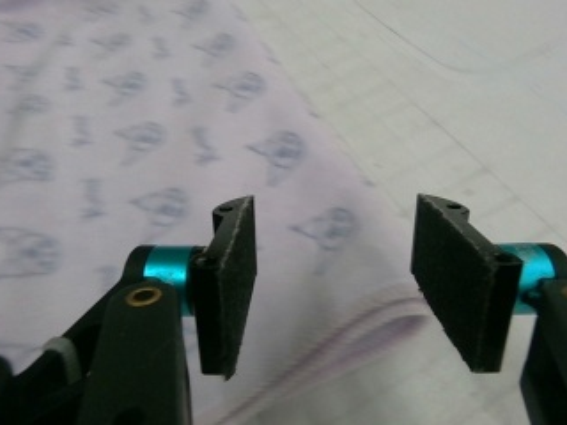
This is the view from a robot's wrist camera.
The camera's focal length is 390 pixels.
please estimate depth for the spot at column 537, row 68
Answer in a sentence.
Relative to the camera, the spot at column 537, row 68 sits at a depth of 21.3 cm.
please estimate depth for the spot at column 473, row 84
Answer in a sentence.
Relative to the camera, the spot at column 473, row 84 sits at a depth of 21.3 cm.
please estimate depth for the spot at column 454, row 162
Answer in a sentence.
Relative to the camera, the spot at column 454, row 162 sits at a depth of 18.7 cm.
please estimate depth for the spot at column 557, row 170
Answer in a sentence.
Relative to the camera, the spot at column 557, row 170 sits at a depth of 17.6 cm.
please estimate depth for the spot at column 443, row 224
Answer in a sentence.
Relative to the camera, the spot at column 443, row 224 sits at a depth of 8.8 cm.
